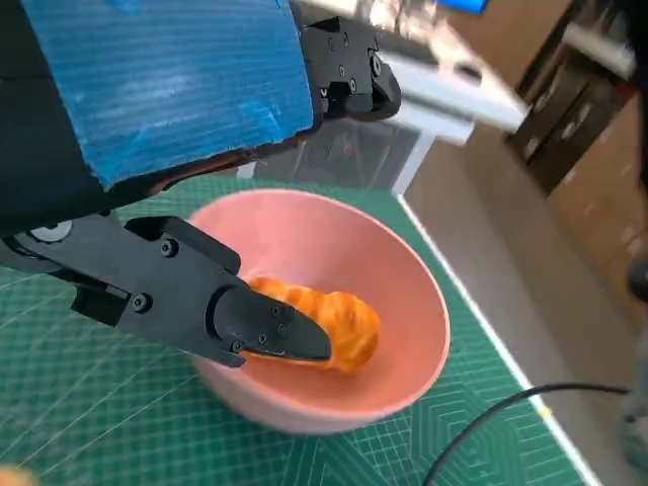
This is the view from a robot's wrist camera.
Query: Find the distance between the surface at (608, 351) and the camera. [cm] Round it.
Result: I'd say 169 cm.
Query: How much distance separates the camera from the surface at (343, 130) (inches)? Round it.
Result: Approximately 55 in.
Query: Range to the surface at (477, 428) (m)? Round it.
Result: It's roughly 0.34 m from the lens.
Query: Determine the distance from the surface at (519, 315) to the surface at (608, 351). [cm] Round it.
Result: Roughly 41 cm in a straight line.
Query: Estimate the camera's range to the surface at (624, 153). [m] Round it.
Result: The surface at (624, 153) sits about 2.09 m away.
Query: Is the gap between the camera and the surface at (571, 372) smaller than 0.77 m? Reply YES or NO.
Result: NO
